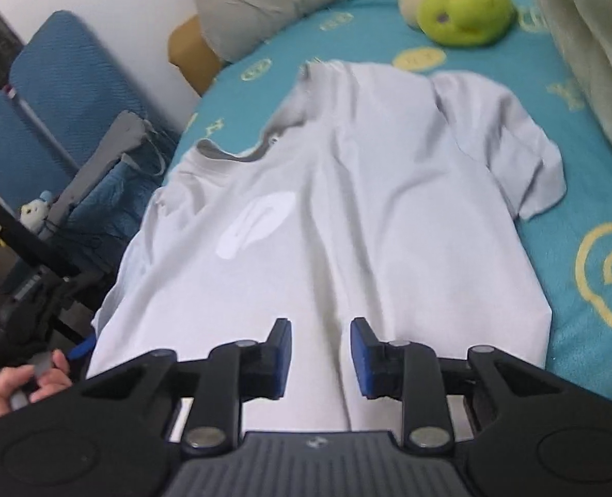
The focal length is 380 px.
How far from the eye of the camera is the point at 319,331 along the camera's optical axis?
0.233 m

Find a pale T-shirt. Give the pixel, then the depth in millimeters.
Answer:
(313, 205), 330 millimeters

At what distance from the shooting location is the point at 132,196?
0.922m

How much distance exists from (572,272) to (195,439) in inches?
8.55

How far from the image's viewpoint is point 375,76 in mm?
361

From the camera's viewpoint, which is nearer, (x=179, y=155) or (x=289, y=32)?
(x=179, y=155)

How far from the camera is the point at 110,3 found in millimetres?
915

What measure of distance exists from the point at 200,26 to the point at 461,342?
41.79 inches

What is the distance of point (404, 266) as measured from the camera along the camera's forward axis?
238mm

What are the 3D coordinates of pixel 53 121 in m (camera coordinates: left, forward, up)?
(0.905, 1.095, 0.441)

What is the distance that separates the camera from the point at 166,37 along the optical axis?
3.346 feet

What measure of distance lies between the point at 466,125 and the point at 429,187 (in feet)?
0.202

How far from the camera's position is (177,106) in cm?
119.4

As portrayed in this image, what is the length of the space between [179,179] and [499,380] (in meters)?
0.497

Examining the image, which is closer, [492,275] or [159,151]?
[492,275]

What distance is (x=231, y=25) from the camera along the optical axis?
848mm

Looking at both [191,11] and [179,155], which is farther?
[191,11]

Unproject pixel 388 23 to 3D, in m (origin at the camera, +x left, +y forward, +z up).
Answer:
(-0.142, 0.577, 0.394)
